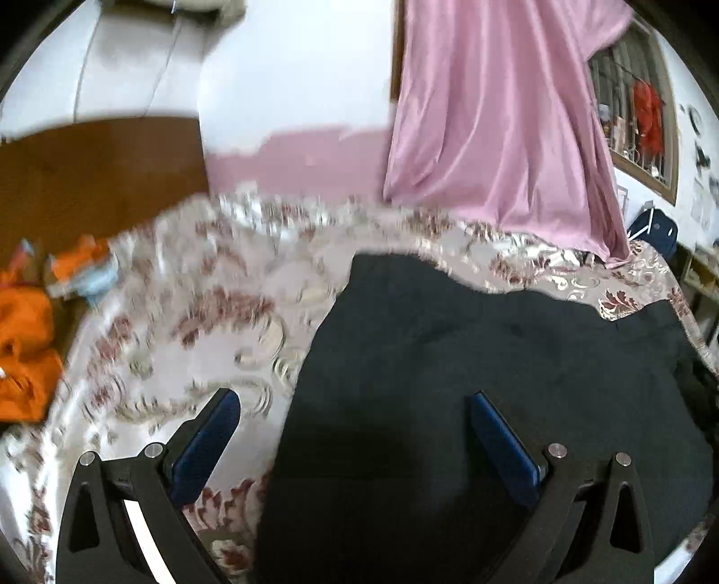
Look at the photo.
Q1. Tell me how far into the scene the surface at 203,314 sits, measured from the camera.
Options: 0.292 m | 0.411 m
A1. 0.292 m

Q2. Distance of the surface at 514,137 from the lens?
Options: 0.785 m | 1.438 m
A2. 0.785 m

Q3. So which is further, the surface at 172,272 or the surface at 325,125?
Options: the surface at 172,272 | the surface at 325,125
A3. the surface at 325,125

Q4. So how far away from us is the surface at 359,165 in this picture?
Options: 0.351 m | 0.500 m | 1.011 m | 0.711 m
A4. 1.011 m

Q5. depth of the surface at 157,215
Options: 1.472 m | 0.815 m
A5. 0.815 m

Q6. Are the camera and the surface at 173,307 separated by more than 0.22 m?
Options: No | Yes
A6. Yes

